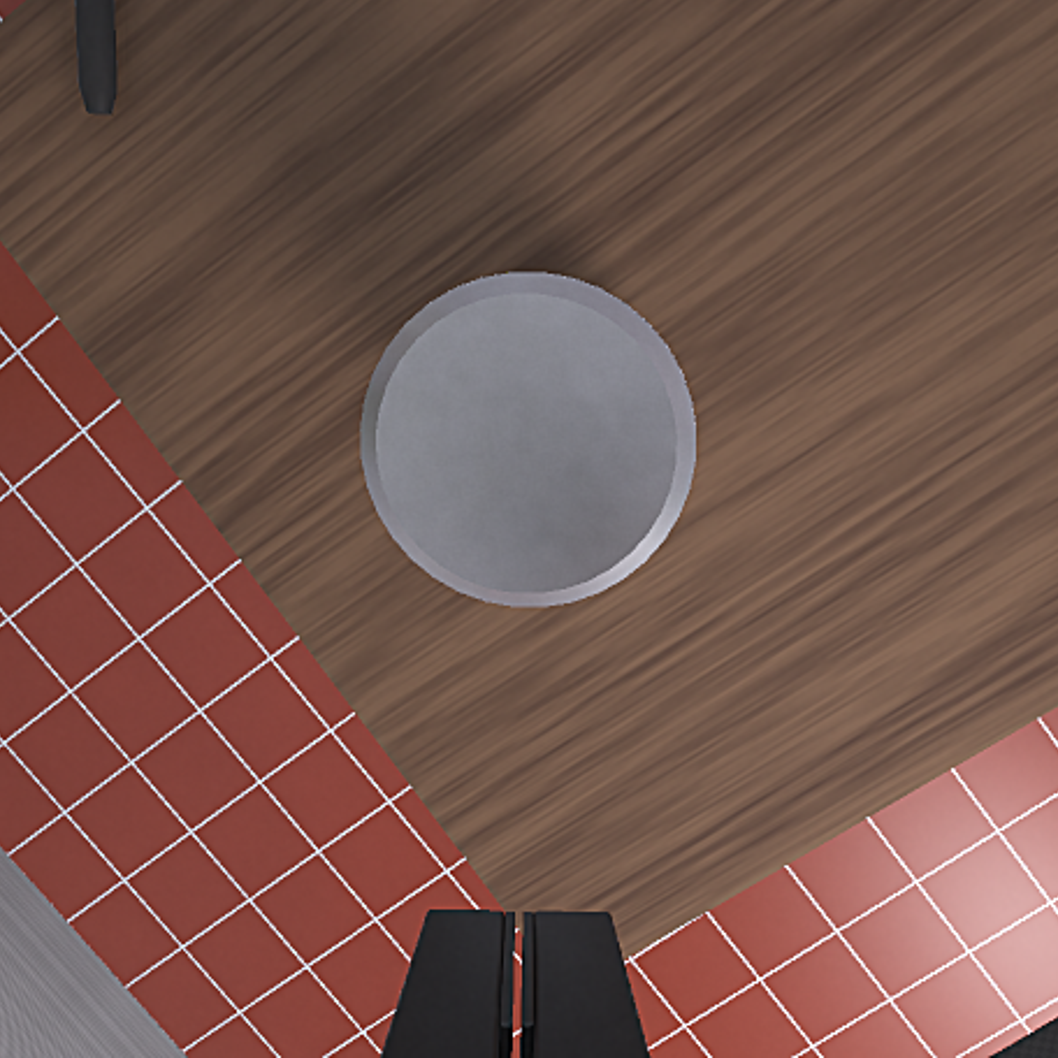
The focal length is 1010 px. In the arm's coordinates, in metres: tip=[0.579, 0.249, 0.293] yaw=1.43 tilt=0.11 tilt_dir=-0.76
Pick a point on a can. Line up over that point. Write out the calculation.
Can: at (527, 439)
Where the gripper would land: (568, 570)
Offset right in the picture: about -0.006 m
Offset up in the picture: about 0.058 m
Picture right, in the arm's axes = (cos(yaw), sin(yaw)) = (cos(1.43), sin(1.43)) = (0.140, 0.990)
Picture up, in the arm's axes = (-sin(yaw), cos(yaw)) = (-0.990, 0.140)
Move = offset right * picture right + offset up * picture up = -0.006 * (0.140, 0.990) + 0.058 * (-0.990, 0.140) = (-0.058, 0.002) m
Target = tip + move = (0.579, 0.249) + (-0.058, 0.002) = (0.521, 0.251) m
Distance to move = sqrt((-0.058)^2 + 0.002^2) = 0.058 m
Lined up already (within 0.02 m)? 0.058 >= 0.02, so no
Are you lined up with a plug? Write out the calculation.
Plug: at (96, 33)
Where the gripper would land: (568, 570)
Offset right in the picture: about -0.141 m
Offset up in the picture: about 0.157 m
Picture right, in the arm's axes = (cos(yaw), sin(yaw)) = (cos(1.43), sin(1.43)) = (0.140, 0.990)
Picture up, in the arm's axes = (-sin(yaw), cos(yaw)) = (-0.990, 0.140)
Move = offset right * picture right + offset up * picture up = -0.141 * (0.140, 0.990) + 0.157 * (-0.990, 0.140) = (-0.175, -0.118) m
Target = tip + move = (0.579, 0.249) + (-0.175, -0.118) = (0.404, 0.131) m
Distance to move = sqrt((-0.175)^2 + (-0.118)^2) = 0.211 m
Lined up (within 0.02 m)? 0.211 >= 0.02, so no
